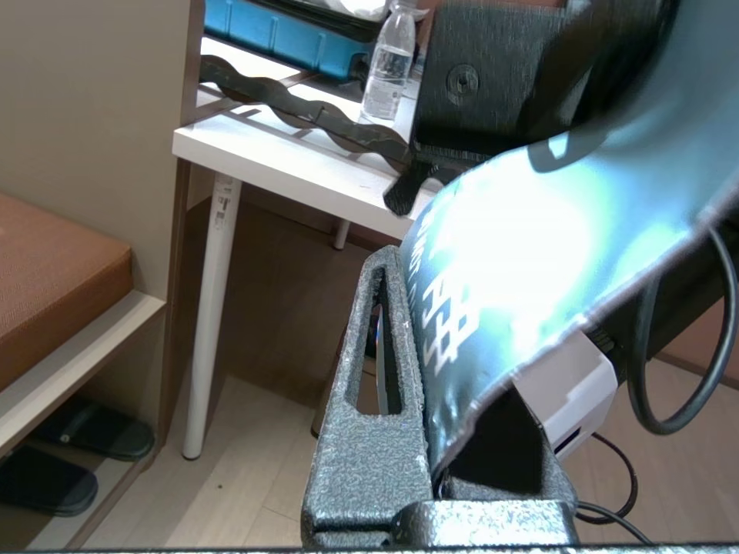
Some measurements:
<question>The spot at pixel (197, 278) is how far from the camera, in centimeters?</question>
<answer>90.4</answer>
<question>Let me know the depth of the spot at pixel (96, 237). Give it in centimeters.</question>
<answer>75.5</answer>
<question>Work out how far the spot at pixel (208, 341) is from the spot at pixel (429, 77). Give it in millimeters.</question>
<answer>786</answer>
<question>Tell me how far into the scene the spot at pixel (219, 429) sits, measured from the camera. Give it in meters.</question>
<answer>1.102</answer>
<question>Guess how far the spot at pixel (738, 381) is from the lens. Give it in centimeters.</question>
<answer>201.9</answer>
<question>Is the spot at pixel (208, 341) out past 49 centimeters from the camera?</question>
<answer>yes</answer>
